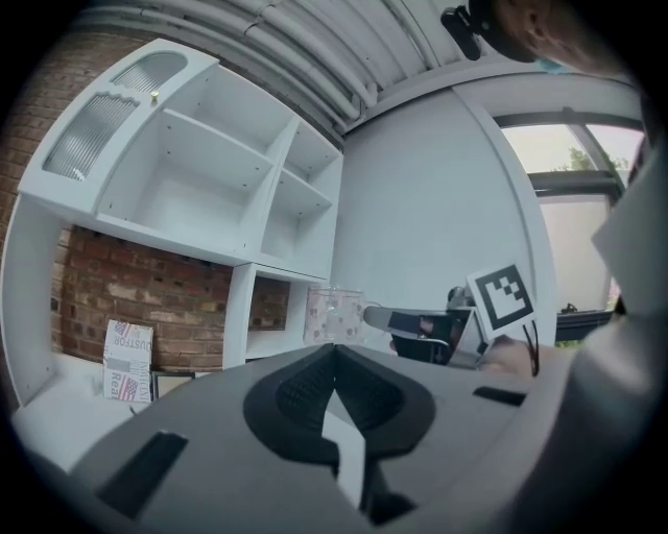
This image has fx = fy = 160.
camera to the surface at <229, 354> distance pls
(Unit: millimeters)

About 426 mm

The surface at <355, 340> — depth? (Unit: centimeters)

About 20.6 cm

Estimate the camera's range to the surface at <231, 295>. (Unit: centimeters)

About 49.9 cm

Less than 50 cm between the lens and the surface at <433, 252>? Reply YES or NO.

NO

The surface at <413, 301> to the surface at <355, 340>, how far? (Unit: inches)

About 24.1 in

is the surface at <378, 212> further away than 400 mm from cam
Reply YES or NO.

YES

